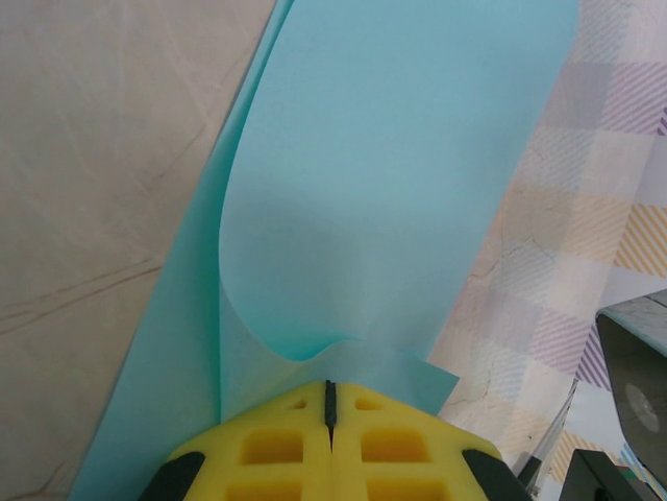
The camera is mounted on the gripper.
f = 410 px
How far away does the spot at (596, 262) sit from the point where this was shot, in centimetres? 38.7 centimetres
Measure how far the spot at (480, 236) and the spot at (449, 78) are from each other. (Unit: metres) 0.057 metres
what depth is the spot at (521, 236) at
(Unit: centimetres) 17.9 centimetres
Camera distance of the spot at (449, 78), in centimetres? 9.7 centimetres
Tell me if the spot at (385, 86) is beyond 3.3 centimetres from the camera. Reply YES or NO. YES
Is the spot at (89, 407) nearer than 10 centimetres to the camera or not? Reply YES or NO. YES
